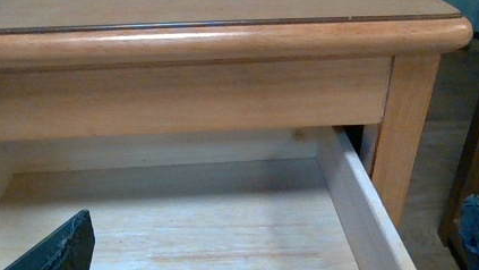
The drawer at (253, 266) sits 30 centimetres from the gripper's fingertips.
